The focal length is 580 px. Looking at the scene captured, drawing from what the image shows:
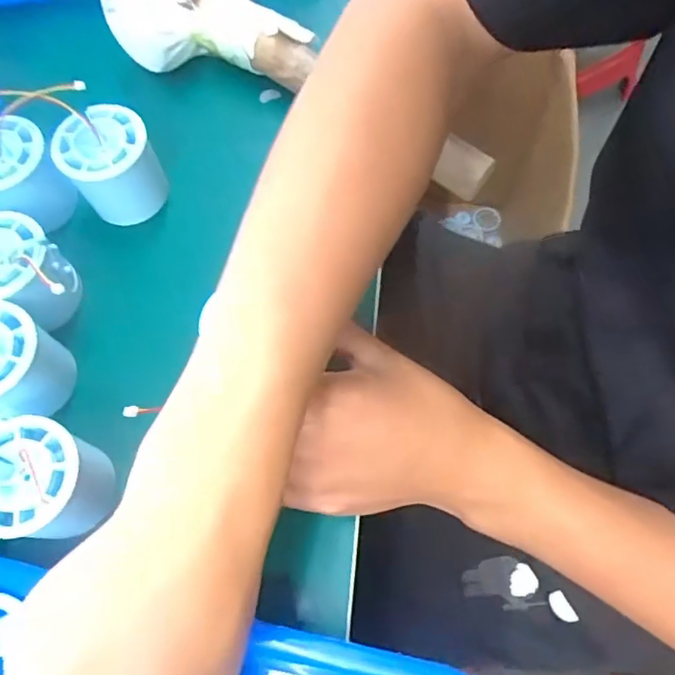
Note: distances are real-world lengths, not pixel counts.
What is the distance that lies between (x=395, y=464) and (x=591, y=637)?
27.4 centimetres

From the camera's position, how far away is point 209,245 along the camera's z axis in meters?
0.50

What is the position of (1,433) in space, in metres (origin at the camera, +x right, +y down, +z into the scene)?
(-0.162, 0.046, 0.279)

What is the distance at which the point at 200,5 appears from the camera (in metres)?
0.39

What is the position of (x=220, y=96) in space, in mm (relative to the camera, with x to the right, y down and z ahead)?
(-90, -185, 445)

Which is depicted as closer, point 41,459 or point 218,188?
point 41,459

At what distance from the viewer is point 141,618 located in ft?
0.64

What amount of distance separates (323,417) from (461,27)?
0.17 meters

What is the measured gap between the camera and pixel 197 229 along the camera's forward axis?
1.661 ft

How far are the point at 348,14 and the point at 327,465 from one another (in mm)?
210

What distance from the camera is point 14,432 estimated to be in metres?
0.28

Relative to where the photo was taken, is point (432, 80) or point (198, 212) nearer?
point (432, 80)

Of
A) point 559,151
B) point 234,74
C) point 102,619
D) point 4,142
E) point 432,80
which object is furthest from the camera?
point 559,151

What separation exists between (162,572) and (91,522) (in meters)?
0.13

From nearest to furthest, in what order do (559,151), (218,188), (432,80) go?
(432,80), (218,188), (559,151)

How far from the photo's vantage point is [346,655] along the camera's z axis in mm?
257

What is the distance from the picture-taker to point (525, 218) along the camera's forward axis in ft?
2.89

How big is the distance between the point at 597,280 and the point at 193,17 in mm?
319

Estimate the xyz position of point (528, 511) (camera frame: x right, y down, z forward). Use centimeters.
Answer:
(9.5, 8.6, 28.7)

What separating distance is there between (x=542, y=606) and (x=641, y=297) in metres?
0.25

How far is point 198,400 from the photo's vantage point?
22.2cm

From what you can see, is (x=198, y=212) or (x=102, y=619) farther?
(x=198, y=212)

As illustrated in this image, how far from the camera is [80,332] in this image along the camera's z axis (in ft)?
1.44
